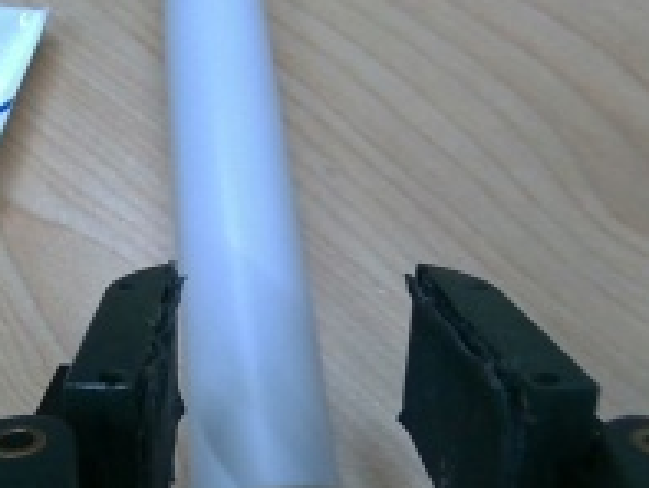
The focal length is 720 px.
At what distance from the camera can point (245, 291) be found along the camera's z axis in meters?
0.12

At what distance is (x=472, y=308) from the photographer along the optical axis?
89mm

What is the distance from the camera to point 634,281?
0.513ft

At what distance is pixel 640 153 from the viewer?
17.2cm

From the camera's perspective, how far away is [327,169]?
0.17 meters

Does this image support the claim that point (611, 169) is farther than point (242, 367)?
Yes

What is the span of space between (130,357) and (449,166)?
4.34 inches

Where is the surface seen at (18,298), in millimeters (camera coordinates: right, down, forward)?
(-66, 12, 148)

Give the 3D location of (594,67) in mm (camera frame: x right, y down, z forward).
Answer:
(64, -42, 184)

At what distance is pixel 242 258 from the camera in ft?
0.41

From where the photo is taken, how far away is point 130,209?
0.525 ft

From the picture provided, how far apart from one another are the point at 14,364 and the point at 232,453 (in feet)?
0.21

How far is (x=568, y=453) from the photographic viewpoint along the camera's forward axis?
7.3cm

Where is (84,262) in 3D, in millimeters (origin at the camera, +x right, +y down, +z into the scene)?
(-53, 4, 153)

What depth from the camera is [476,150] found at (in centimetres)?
17.1

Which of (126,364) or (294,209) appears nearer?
(126,364)

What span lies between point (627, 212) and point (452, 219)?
37 millimetres

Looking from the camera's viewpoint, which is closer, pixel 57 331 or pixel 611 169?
pixel 57 331

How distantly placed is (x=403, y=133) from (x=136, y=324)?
0.10m

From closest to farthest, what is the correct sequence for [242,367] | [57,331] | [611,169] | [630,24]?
[242,367], [57,331], [611,169], [630,24]

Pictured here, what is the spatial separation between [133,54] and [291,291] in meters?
0.09

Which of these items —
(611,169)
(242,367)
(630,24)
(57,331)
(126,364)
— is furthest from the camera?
(630,24)

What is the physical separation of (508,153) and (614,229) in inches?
1.10
